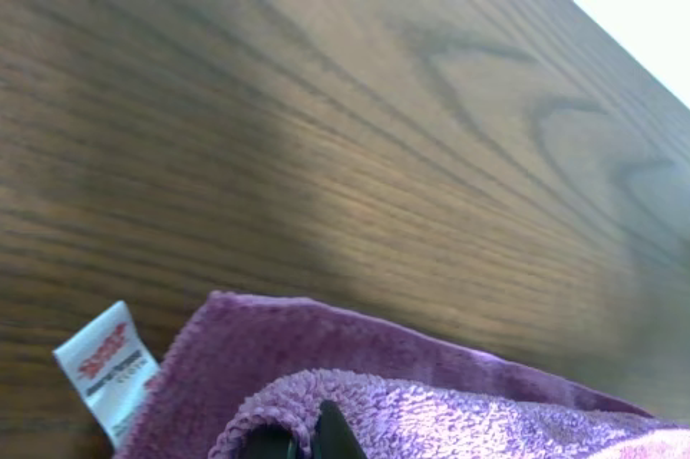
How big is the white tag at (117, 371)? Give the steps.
Actual span ~ 2.7 cm
Edges: (86, 326), (140, 405)
Span in pixels = sqrt((140 - 86)**2 + (405 - 326)**2) = 96 px
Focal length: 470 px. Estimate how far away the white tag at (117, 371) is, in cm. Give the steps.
Distance from the camera = focal length * actual span / span in pixels = 470 * 2.7 / 96 = 13.2 cm
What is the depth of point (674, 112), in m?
0.394
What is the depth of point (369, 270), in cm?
18.6
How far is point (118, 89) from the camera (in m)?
0.137
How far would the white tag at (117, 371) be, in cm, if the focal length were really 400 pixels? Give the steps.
Distance from the camera = focal length * actual span / span in pixels = 400 * 2.7 / 96 = 11.2 cm
